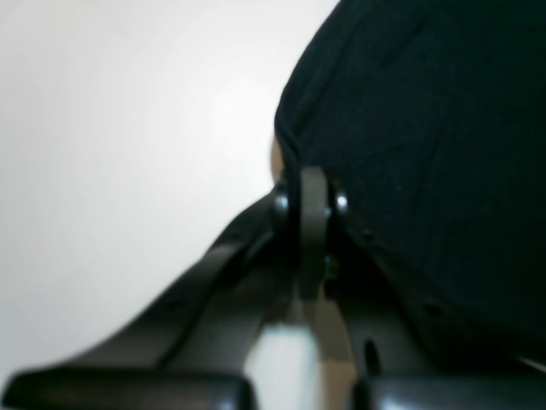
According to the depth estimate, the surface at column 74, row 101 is 16.2 centimetres from the camera.
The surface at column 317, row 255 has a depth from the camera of 9.7 centimetres.
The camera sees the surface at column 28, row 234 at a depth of 13.6 centimetres.
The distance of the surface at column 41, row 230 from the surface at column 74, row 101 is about 6.7 centimetres.
